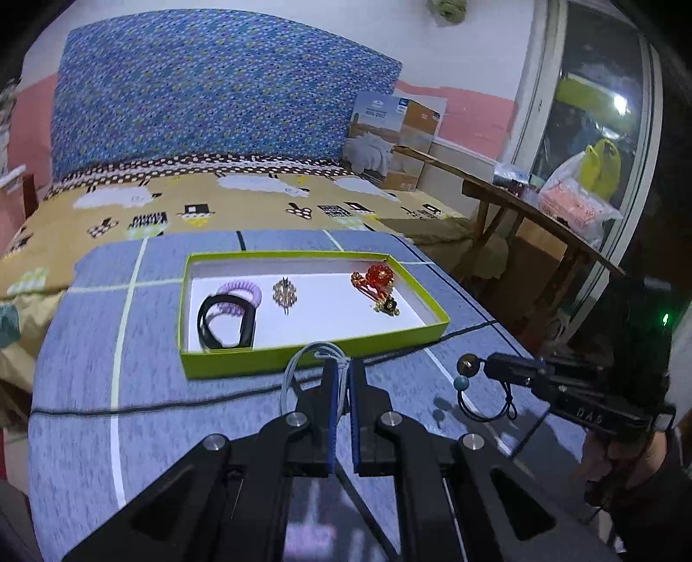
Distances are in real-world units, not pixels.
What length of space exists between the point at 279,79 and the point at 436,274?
50.78 inches

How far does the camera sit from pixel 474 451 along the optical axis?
0.184ft

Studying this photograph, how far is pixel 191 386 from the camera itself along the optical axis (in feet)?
0.59

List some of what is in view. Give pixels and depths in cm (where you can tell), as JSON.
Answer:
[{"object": "tray", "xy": [224, 361], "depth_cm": 18.6}, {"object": "beaded cord", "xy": [469, 376]}, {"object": "counter", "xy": [173, 432], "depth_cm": 14.5}]

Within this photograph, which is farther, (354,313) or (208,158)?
(208,158)

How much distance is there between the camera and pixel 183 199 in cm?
64.5

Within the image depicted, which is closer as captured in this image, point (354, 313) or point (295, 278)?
point (354, 313)

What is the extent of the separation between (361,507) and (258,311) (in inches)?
8.23

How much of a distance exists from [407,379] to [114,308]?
1.055ft

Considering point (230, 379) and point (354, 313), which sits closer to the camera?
point (230, 379)

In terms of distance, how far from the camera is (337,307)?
31.2 centimetres

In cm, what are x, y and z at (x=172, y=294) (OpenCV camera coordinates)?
(-19.1, -0.4, 25.7)

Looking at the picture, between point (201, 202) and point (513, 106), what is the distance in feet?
4.96

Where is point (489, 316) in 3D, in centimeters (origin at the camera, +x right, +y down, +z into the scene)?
(24.1, 3.2, 38.6)

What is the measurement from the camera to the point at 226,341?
229 millimetres

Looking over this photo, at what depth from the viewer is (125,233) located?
42.7 centimetres

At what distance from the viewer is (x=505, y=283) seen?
1.16 m

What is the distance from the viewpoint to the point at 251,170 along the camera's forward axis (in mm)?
1055
